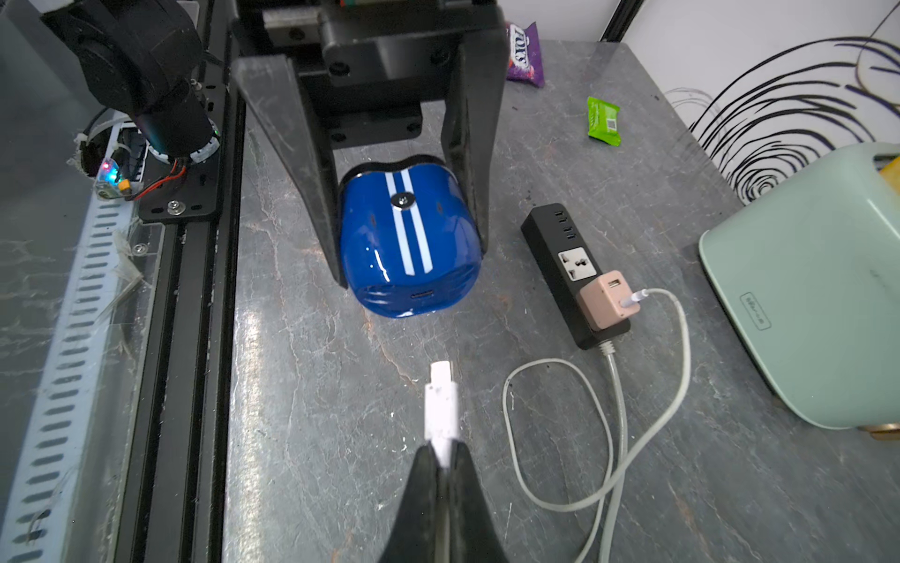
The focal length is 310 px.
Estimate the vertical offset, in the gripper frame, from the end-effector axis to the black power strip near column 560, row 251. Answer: 1.7 inches down
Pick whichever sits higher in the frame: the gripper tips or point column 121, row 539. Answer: the gripper tips
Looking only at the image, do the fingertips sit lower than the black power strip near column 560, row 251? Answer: yes
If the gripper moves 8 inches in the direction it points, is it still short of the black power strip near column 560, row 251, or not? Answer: yes
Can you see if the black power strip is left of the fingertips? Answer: no
